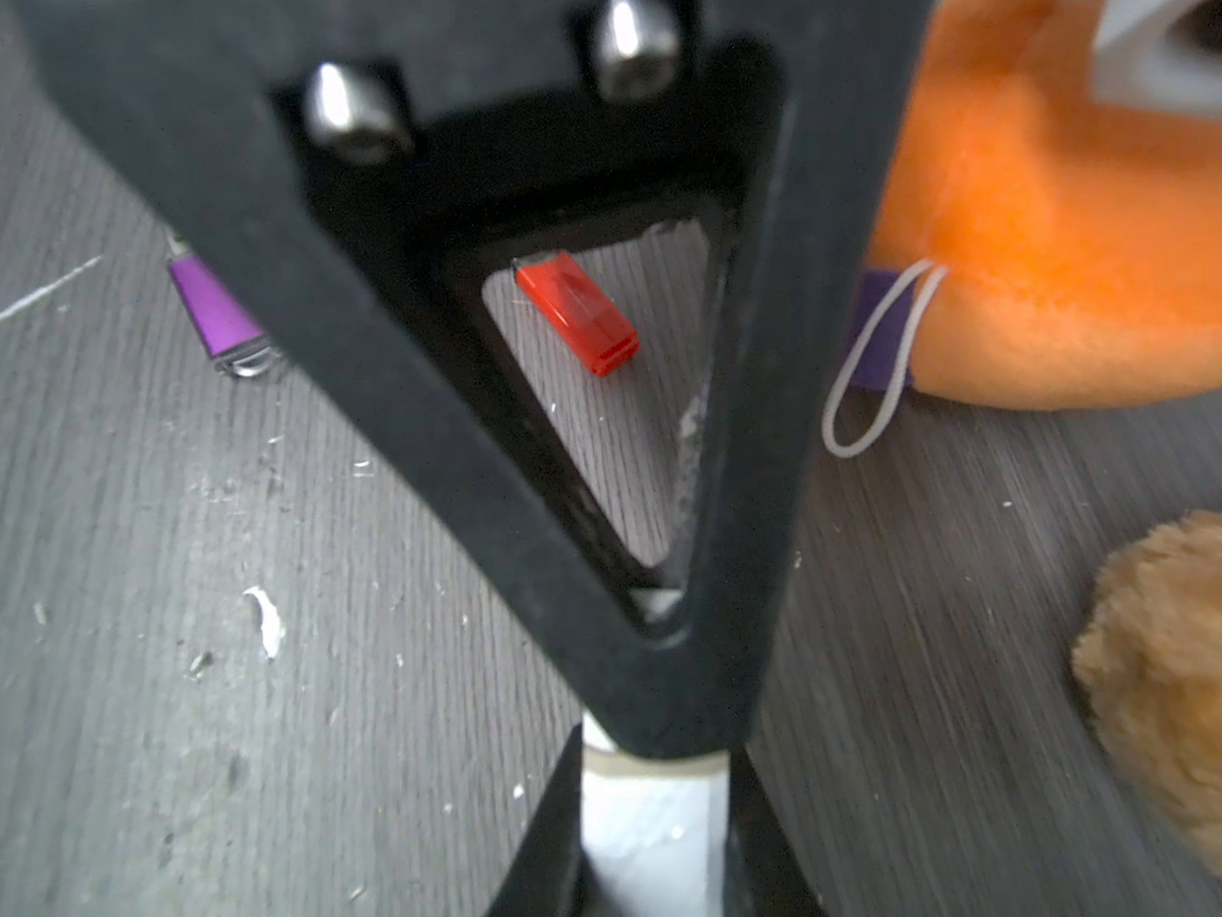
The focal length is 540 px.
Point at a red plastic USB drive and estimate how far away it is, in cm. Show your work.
Pixel: (587, 315)
Opposite edges: (554, 327), (598, 289)
Size in the image = √((598 − 554)² + (327 − 289)²) = 58 px
Real size ≈ 1.7 cm
Depth = focal length × real size ÷ size in the image = 540 × 1.7 ÷ 58 = 15.8 cm
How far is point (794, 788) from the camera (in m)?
0.121
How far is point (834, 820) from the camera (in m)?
0.120
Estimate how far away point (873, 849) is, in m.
0.119
